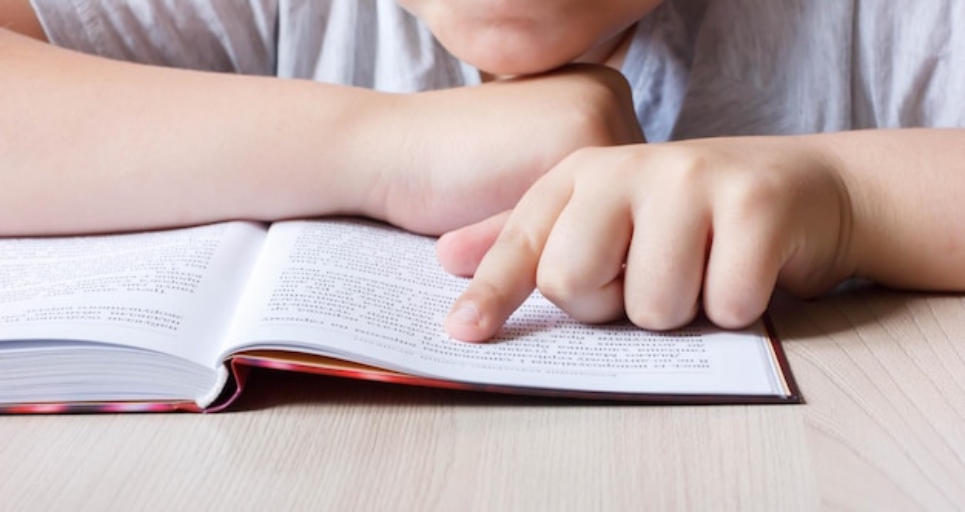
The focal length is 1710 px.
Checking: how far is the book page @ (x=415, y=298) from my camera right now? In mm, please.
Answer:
452mm.
